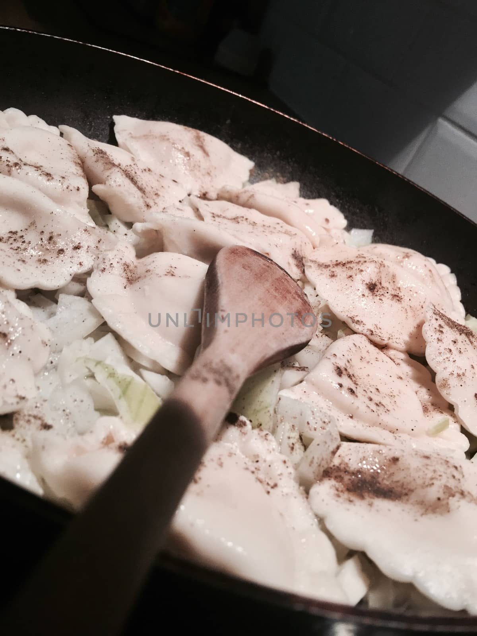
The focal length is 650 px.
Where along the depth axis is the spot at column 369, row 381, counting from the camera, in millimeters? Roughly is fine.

The camera is 285 mm from the spot at column 369, row 381.

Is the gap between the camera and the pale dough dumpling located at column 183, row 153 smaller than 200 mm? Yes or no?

No

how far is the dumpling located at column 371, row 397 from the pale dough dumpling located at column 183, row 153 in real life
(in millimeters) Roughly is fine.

About 173 mm.

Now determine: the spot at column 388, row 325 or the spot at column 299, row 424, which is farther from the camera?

The spot at column 388, row 325 is further.

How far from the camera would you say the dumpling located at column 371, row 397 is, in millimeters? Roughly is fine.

Close to 276 mm.

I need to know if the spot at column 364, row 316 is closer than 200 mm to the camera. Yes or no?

No

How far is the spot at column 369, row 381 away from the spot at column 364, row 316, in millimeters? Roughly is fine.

40 mm

